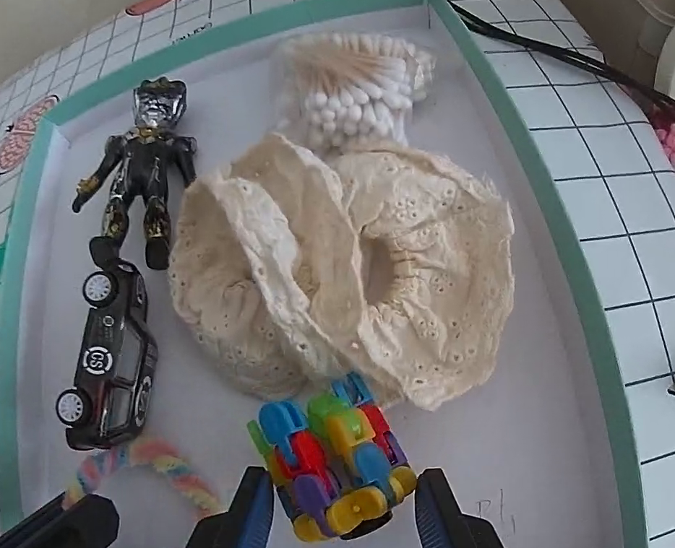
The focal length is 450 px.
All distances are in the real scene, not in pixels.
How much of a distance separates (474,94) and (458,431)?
141mm

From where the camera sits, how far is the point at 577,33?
205 millimetres

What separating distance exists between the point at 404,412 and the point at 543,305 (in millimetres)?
62

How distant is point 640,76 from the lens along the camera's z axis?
0.821 feet

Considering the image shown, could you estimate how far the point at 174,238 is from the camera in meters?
0.18

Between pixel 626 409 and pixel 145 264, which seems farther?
pixel 145 264

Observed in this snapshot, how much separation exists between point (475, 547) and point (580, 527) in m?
0.07

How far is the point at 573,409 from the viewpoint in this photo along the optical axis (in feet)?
0.42

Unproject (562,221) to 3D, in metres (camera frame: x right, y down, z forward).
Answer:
(0.072, -0.020, 0.131)

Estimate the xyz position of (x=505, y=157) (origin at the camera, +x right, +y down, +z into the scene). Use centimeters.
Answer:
(6.5, -4.8, 16.4)

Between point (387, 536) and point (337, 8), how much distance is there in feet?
0.79

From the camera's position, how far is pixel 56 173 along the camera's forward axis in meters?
0.22

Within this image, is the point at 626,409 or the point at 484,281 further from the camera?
the point at 484,281

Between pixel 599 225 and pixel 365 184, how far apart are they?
0.10m

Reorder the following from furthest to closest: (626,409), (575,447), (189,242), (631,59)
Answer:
1. (631,59)
2. (189,242)
3. (575,447)
4. (626,409)

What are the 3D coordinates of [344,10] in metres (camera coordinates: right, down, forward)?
(0.003, -0.142, 0.207)

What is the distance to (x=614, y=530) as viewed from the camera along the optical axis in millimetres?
102

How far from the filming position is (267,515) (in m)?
0.10

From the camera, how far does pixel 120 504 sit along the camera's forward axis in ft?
0.47

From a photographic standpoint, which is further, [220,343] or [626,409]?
[220,343]

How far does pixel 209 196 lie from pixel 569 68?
0.620ft

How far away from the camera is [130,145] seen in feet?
0.57

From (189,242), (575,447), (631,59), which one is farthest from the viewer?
(631,59)
